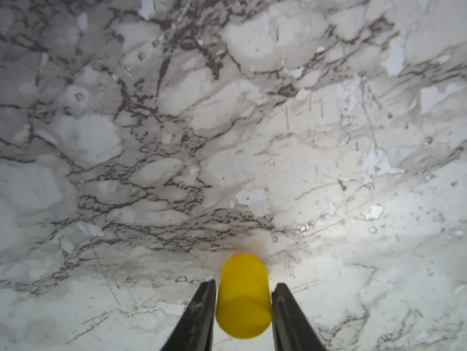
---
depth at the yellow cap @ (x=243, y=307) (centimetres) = 8.2
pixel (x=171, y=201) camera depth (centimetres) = 10.1
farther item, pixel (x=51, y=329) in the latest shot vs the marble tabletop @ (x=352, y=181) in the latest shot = pixel (x=51, y=329) in the latest shot
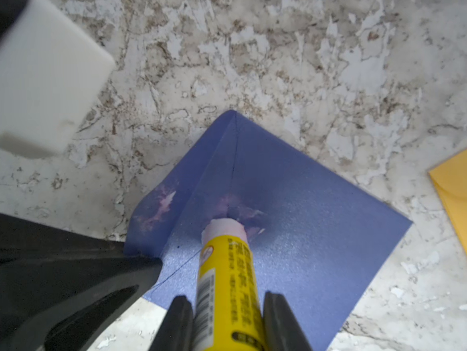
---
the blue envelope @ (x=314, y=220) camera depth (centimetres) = 14.5
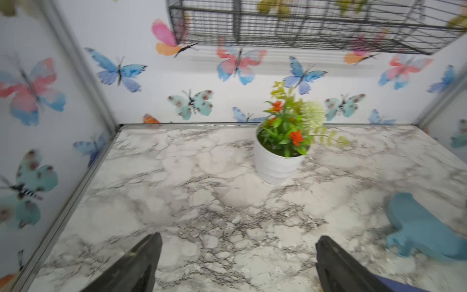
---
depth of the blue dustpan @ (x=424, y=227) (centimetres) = 36.0
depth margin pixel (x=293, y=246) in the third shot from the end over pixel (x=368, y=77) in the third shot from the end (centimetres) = 2.1
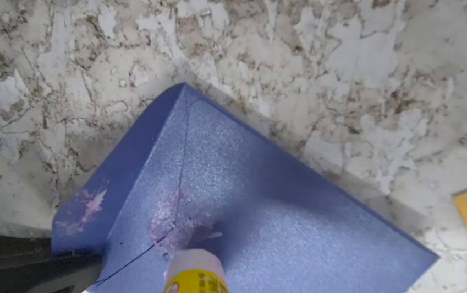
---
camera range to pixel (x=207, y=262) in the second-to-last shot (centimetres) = 30.0
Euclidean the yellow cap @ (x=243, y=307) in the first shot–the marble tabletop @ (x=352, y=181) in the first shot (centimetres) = 7.2
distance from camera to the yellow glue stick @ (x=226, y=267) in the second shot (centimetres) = 9.2
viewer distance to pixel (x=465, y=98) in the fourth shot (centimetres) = 14.1
